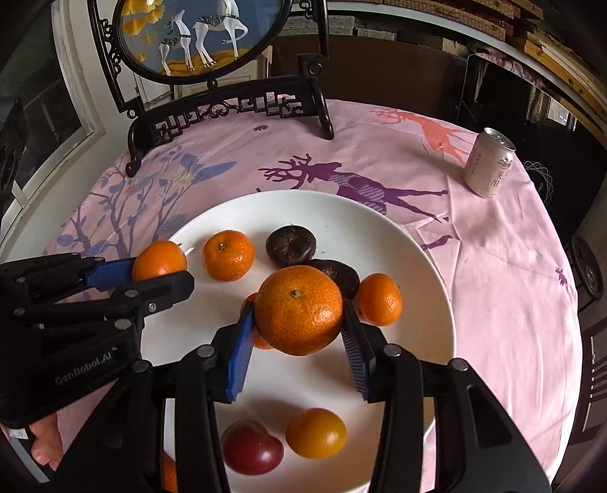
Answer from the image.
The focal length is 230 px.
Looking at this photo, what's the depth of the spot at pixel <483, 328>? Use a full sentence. The distance between the lens and the spot at pixel <483, 328> is 154mm.
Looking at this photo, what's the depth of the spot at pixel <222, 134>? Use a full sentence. The distance between the lens and the spot at pixel <222, 134> is 376mm.
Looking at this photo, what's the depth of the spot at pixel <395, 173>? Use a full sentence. The distance between the lens and the spot at pixel <395, 173> is 280mm.
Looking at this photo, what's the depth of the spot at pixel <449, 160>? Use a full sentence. The distance between the lens and the spot at pixel <449, 160> is 300mm.
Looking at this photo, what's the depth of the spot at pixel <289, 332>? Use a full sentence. The distance between the lens and the spot at pixel <289, 332> is 98mm.
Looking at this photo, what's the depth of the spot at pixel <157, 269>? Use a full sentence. The distance between the lens and the spot at pixel <157, 269> is 122mm.
